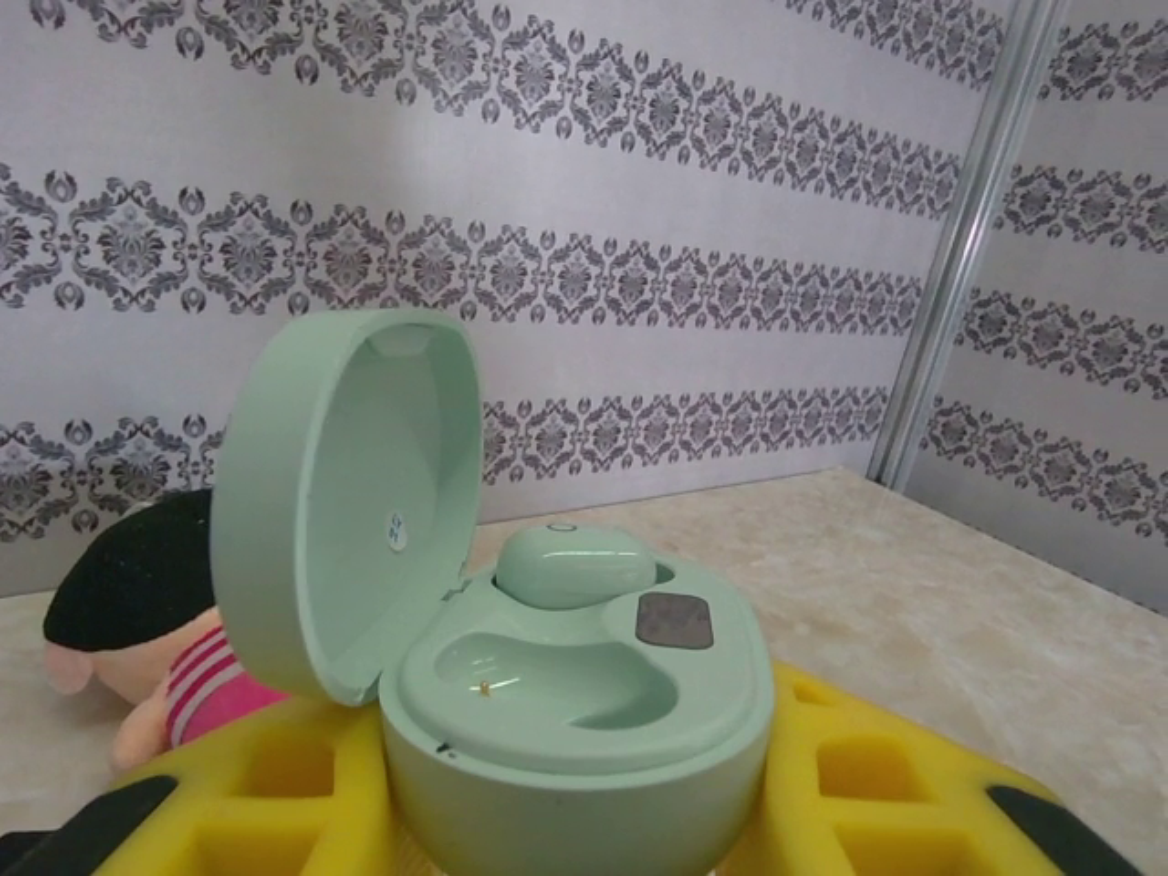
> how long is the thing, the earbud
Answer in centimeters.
About 2.1 centimetres
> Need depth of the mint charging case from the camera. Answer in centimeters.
About 5.8 centimetres
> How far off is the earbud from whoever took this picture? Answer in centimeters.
About 9.0 centimetres
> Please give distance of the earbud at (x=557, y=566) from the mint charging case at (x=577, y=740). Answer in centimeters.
About 3.3 centimetres
